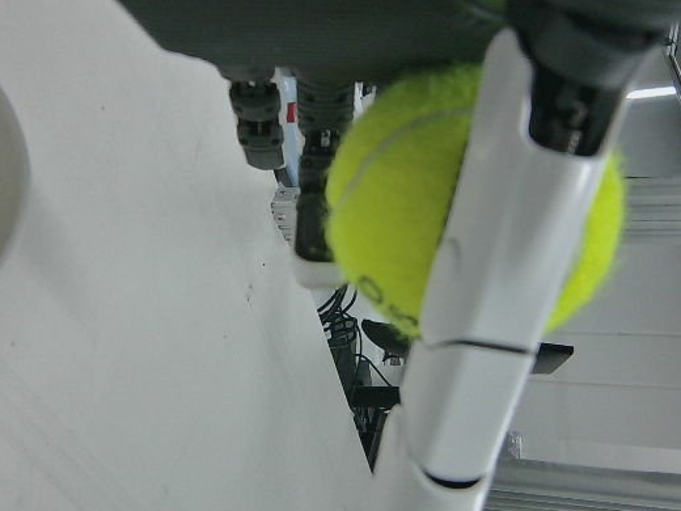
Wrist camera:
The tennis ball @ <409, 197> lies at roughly 4.3 in from the camera.
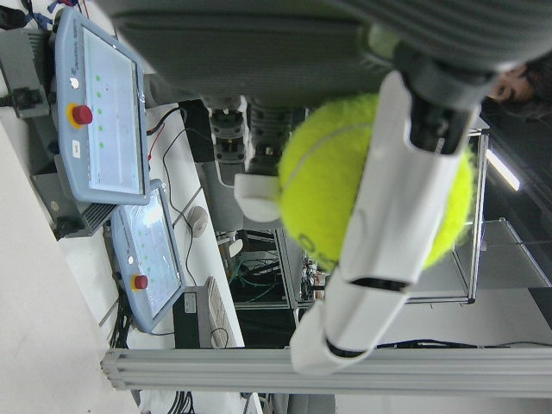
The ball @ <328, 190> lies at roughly 4.4 in from the camera.
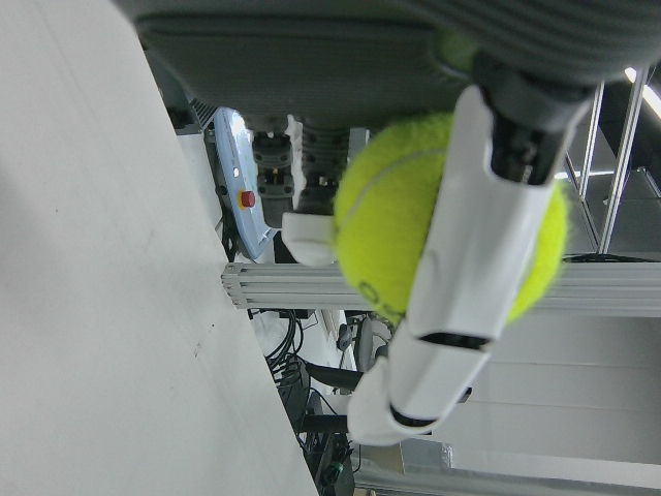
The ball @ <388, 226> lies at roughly 4.3 in from the camera.
